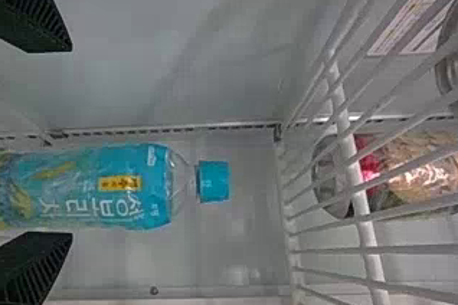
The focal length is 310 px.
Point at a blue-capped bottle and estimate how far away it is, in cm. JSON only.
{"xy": [124, 187], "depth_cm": 21.3}
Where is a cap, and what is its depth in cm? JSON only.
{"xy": [213, 170], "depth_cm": 23.0}
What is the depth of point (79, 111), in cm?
33.1
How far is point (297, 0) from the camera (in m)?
0.193
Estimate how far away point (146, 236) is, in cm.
37.8
